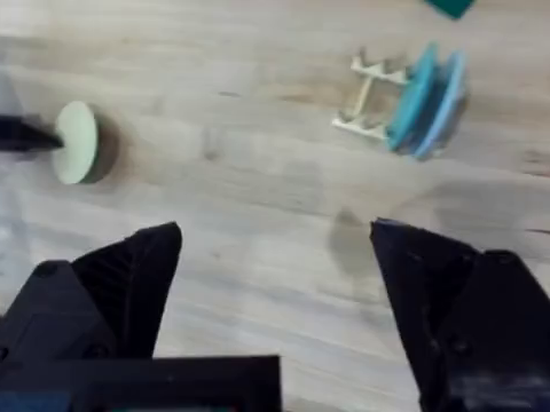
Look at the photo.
> Pixel (x=535, y=199) vs pixel (x=210, y=256): is the first one farther from the camera? Return JSON.
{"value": false}
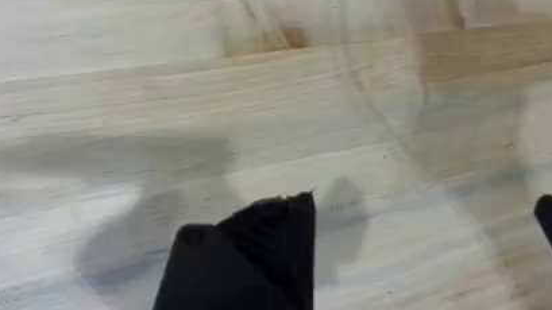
> Pixel (x=249, y=84) vs pixel (x=485, y=19): is the first one farther from the camera? Return JSON.
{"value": false}
